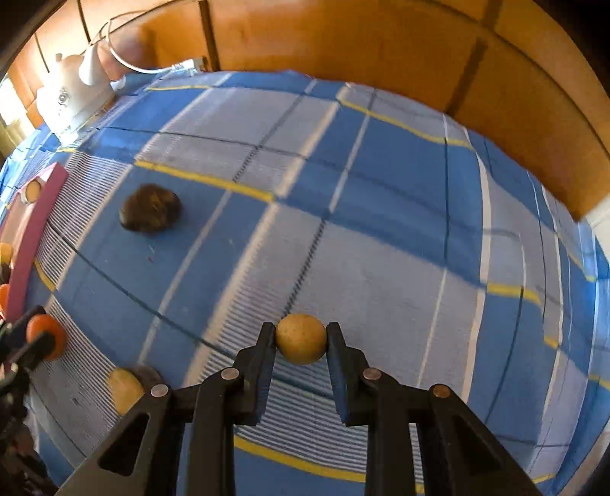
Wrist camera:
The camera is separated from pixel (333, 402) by 11.7 centimeters.
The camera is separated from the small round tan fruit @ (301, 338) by 10.6 centimeters.
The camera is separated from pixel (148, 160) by 18.4 centimeters.
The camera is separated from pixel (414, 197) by 16.9 centimeters.
